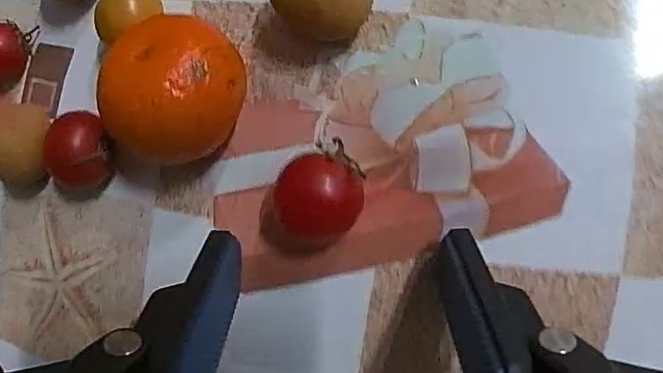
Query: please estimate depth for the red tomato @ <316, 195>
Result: roughly 11.6 centimeters
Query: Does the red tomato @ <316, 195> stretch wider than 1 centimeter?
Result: yes
